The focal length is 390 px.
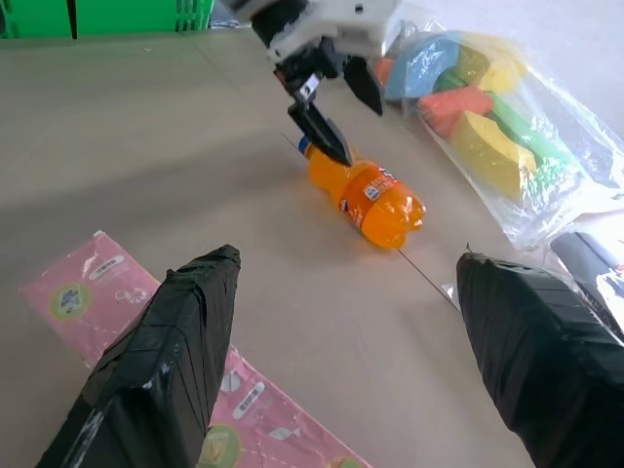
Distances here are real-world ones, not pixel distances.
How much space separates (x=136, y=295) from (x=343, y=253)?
0.197 m

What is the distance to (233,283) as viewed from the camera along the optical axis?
0.327ft

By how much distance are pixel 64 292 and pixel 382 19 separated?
0.248 m

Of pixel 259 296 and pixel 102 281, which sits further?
pixel 259 296

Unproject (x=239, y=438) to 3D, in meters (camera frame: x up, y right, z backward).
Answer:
(-0.101, -0.033, -0.188)

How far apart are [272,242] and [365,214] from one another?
0.089 m

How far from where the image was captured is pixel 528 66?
1.585 feet

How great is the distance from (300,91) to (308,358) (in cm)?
20.5

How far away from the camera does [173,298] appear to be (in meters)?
0.069

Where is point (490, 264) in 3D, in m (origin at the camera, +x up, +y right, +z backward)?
(-0.007, 0.041, -0.084)

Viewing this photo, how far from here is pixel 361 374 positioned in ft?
0.920

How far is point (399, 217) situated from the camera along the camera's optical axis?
1.142 ft

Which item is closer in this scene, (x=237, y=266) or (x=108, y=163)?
(x=237, y=266)

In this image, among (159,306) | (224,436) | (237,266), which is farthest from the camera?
(224,436)

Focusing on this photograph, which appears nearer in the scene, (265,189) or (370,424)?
(370,424)

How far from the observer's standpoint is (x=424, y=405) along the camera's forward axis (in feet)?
0.905

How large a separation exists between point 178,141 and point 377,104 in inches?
8.22

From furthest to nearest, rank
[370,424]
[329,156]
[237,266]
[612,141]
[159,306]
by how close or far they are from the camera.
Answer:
[612,141] → [329,156] → [370,424] → [237,266] → [159,306]

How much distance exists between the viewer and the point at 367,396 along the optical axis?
27.0cm

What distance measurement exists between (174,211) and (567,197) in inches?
17.47

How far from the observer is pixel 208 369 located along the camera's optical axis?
0.250 feet

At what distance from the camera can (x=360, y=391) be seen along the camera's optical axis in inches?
10.67

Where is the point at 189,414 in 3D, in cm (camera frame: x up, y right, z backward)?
(-3.2, -2.0, -6.6)
